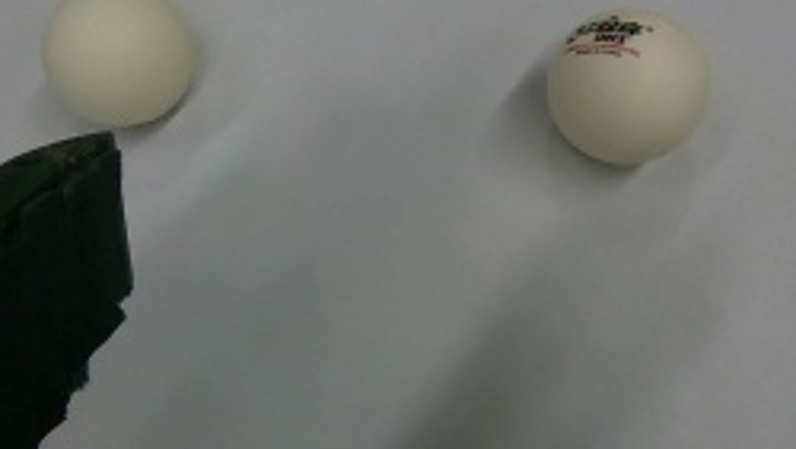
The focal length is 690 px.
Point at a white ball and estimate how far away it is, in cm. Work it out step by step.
Position in the image: (628, 81)
Edges: (549, 87), (708, 87)
Apparent size = 708 - 549 = 159 px
Physical size ~ 3.8 cm
Depth = focal length * physical size / apparent size = 690 * 3.8 / 159 = 16.5 cm
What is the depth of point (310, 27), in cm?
21.9
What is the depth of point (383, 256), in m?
0.185
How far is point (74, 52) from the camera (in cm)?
17.8
